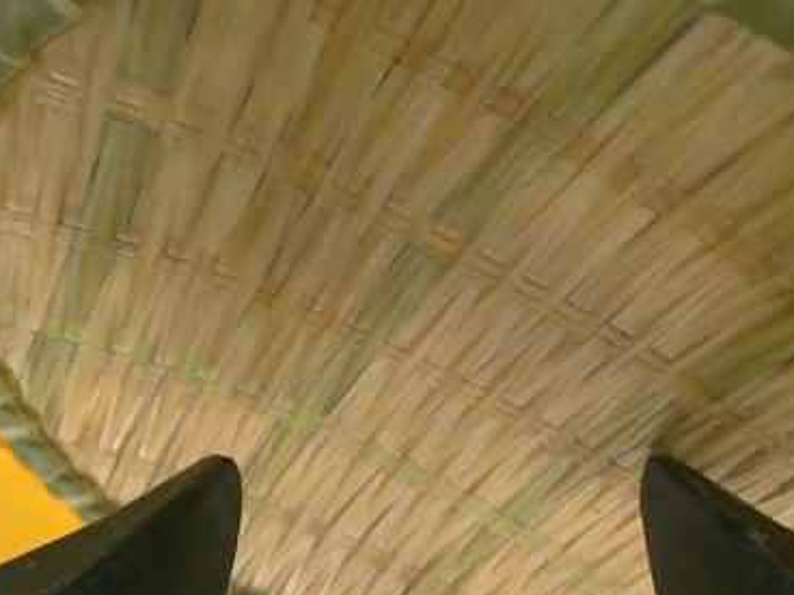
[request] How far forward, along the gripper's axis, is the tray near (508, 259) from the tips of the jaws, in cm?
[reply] 0.7 cm.
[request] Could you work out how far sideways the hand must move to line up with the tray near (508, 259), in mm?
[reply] Right by 10 mm.
